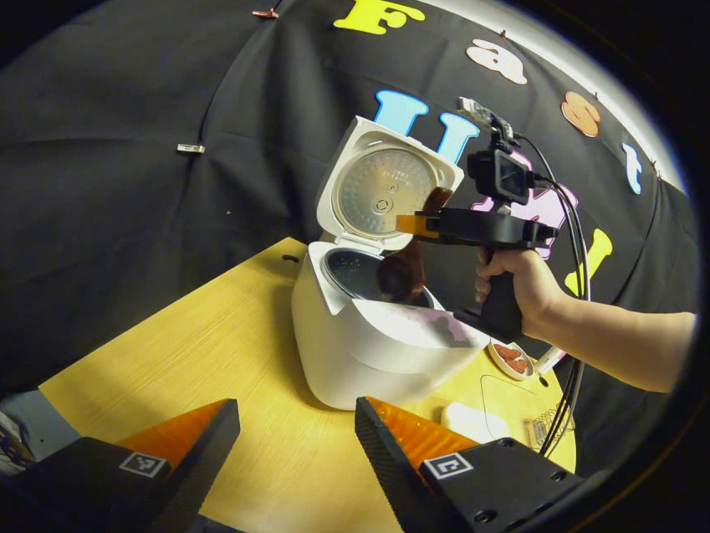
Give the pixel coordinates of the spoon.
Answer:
(405, 269)

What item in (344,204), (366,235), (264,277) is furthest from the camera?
(264,277)

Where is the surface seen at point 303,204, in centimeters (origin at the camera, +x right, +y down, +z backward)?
(-16.2, -23.5, -85.5)

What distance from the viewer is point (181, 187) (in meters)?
0.723

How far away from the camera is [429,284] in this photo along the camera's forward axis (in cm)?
90.5

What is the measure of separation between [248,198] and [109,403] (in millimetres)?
807

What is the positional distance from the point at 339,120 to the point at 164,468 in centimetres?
93.1

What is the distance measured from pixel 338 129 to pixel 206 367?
2.687 feet

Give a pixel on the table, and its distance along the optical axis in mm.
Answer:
[226, 344], 362 mm

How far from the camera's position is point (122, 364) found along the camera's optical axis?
22.8 centimetres

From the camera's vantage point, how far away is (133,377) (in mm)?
222

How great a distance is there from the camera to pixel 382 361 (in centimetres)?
26.4

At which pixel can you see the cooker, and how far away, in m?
(373, 344), 0.256 m

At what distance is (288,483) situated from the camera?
20.2 centimetres

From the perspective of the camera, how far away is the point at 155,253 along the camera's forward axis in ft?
2.426

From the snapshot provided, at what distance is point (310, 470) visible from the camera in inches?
9.04

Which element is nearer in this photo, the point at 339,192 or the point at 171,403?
the point at 171,403

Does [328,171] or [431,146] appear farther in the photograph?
[431,146]

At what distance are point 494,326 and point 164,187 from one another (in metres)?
0.907

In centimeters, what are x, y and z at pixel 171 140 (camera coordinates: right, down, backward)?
(-51.4, -45.1, -57.5)
